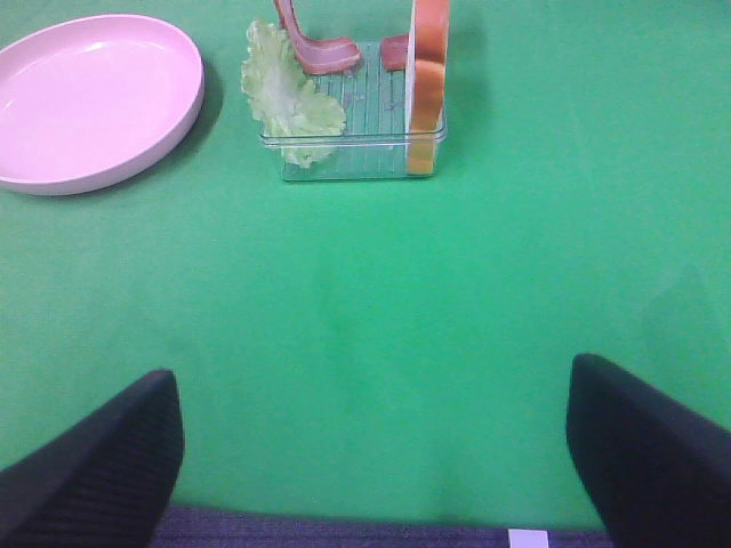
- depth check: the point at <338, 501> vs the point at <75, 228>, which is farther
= point at <75, 228>
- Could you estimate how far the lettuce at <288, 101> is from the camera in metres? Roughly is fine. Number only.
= 0.45
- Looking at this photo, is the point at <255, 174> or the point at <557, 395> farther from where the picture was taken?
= point at <255, 174>
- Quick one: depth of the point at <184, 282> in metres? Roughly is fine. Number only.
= 0.39
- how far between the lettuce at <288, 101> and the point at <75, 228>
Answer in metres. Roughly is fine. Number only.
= 0.18
